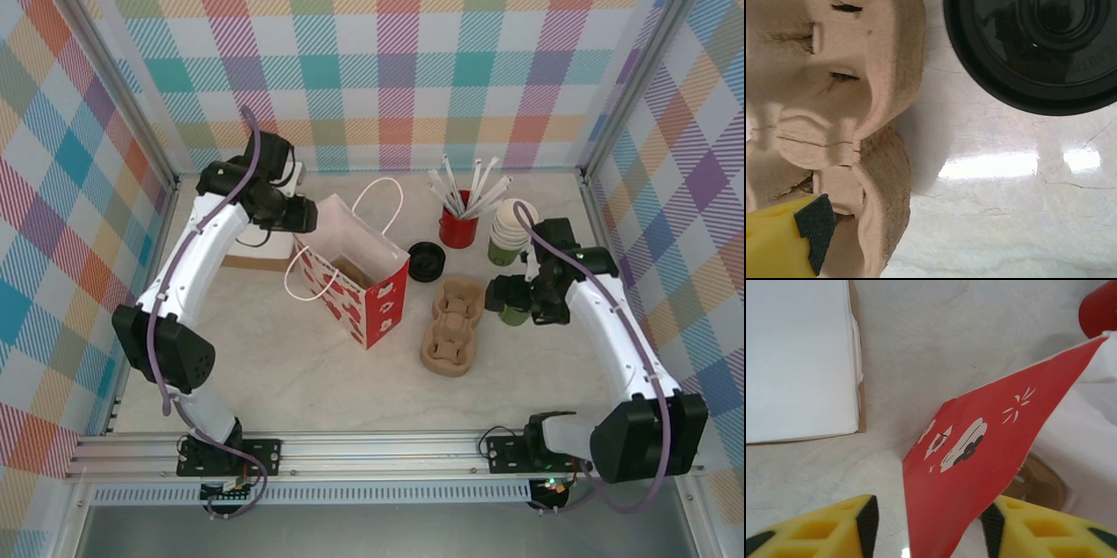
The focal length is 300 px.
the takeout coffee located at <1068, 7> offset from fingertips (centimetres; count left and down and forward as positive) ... -3.1, -5.6, 3.6
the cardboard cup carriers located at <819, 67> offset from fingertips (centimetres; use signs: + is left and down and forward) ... 10.6, -0.3, 11.9
